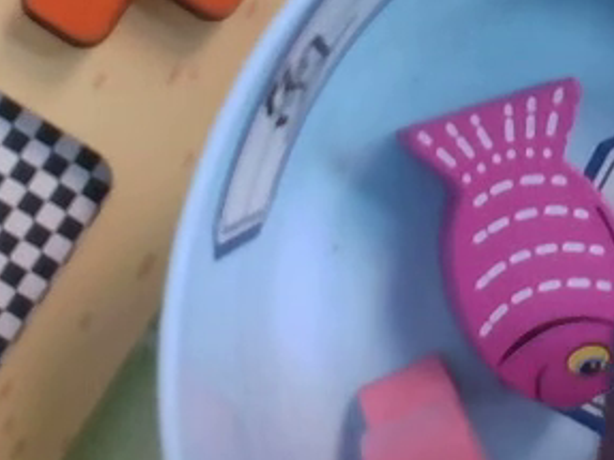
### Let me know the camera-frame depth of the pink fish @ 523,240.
The depth is 154 mm.

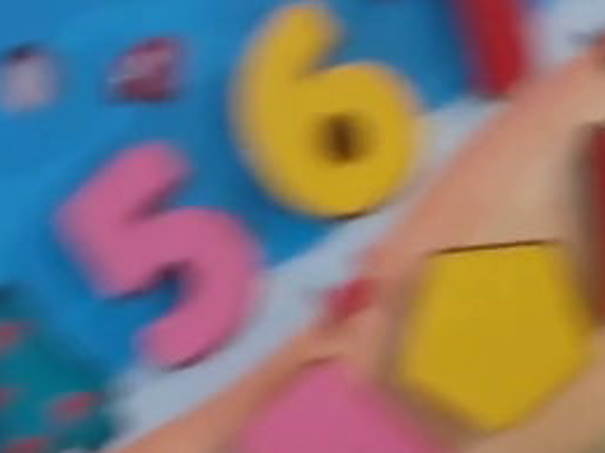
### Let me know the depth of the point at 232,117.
The depth is 285 mm.

